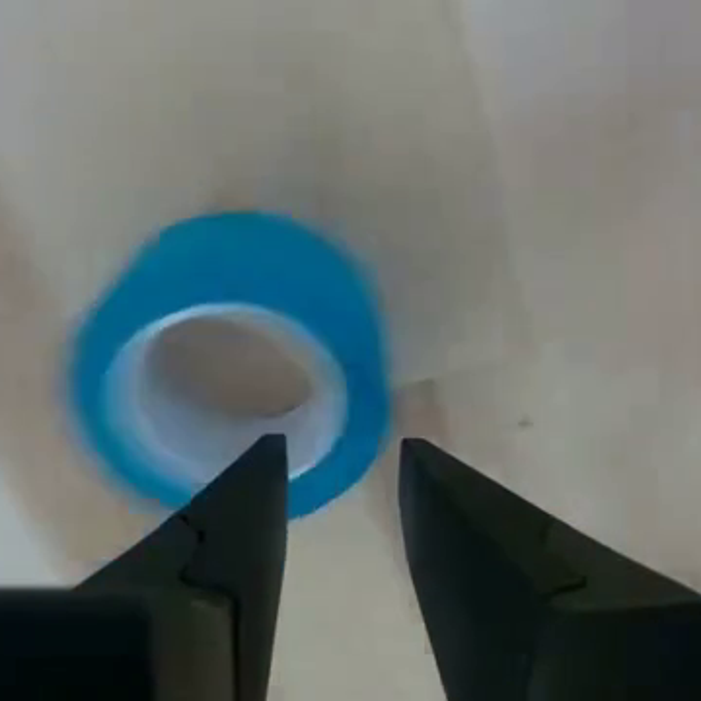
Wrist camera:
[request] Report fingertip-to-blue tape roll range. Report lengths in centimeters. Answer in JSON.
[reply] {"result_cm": 4.2}
